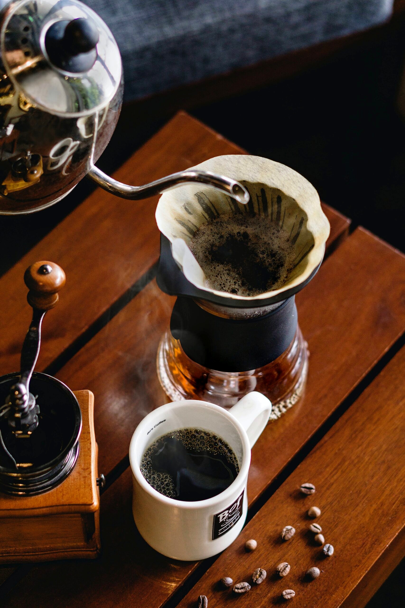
Input: Quick one: is the kettle spout at [170, 184] under 2 cm wide?
Output: Yes
Input: To grasp the white ceramic mug at [197, 515], what opening width is needed?
Output: 8.4 cm
Input: Width of the paper coffee filter at [263, 202] please.
Output: 12.4 cm
Input: How far is the paper coffee filter at [263, 202] from me, looking through this camera?
Output: 67.0 cm
